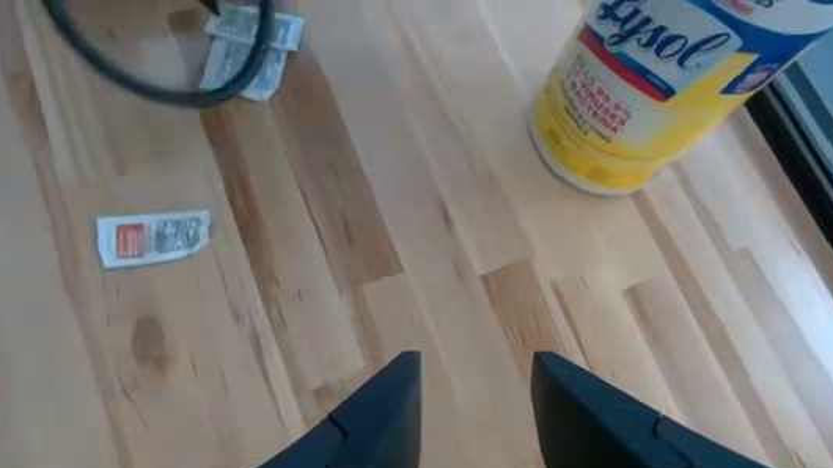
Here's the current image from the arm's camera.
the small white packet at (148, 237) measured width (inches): 1.2
